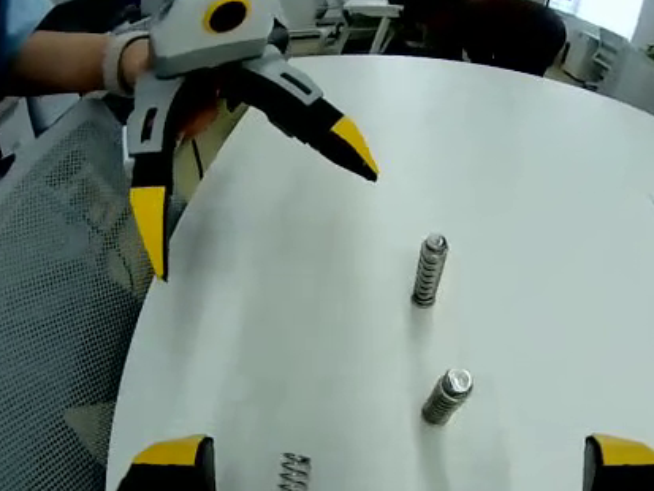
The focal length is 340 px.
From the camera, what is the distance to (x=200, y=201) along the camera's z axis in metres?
0.326

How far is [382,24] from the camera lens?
5.579ft

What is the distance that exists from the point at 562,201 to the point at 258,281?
1.011 feet

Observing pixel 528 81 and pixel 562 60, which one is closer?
pixel 528 81

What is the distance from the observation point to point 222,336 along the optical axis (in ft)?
0.718

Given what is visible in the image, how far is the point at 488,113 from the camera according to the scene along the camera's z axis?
0.431 m

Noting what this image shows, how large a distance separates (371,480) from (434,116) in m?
0.428

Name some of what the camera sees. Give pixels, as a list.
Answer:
- grey mesh chair [16, 371]

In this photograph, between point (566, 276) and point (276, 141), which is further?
point (276, 141)

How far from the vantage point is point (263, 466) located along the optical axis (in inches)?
6.21

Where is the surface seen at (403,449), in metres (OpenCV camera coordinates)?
(0.038, 0.112, 0.156)

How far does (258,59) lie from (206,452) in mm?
231

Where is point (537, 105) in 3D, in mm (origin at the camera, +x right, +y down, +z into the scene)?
(352, -264, 469)

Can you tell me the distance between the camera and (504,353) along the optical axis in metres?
0.187

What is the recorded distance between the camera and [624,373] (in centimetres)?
15.7

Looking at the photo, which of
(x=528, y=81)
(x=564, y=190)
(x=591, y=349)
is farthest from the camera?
(x=528, y=81)

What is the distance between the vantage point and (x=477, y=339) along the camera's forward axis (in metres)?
0.197

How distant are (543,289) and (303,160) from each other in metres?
0.268
